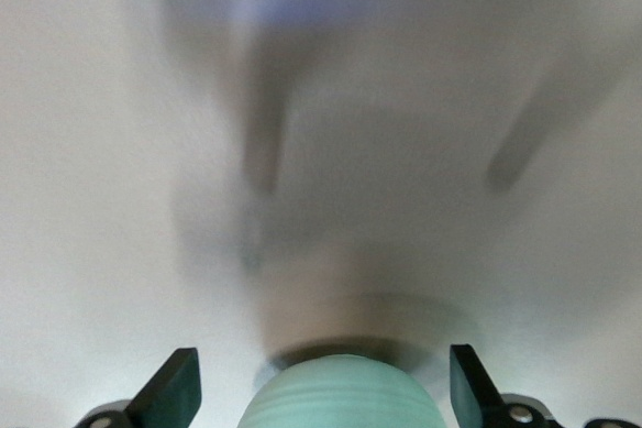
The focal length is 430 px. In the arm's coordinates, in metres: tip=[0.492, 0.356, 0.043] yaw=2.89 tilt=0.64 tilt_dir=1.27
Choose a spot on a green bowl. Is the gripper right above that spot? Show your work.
Green bowl: pixel (342, 397)
Spot straight below the gripper: (333, 254)
Offset right in the image ~ 0.006 m
Offset up in the image ~ -0.026 m
Image right, in the arm's axes = (cos(yaw), sin(yaw)) = (cos(2.89), sin(2.89)) = (-0.969, 0.249)
Image up, in the arm's axes = (-sin(yaw), cos(yaw)) = (-0.249, -0.969)
Move = offset right * image right + offset up * image up = 0.006 * (-0.969, 0.249) + (-0.026) * (-0.249, -0.969) = (0.001, 0.027) m
Target = tip + move = (0.492, 0.356) + (0.001, 0.027) = (0.493, 0.383) m
Distance to move = sqrt(0.001**2 + 0.027**2) = 0.027 m
Lined up (within 0.02 m)? 0.027 >= 0.02, so no
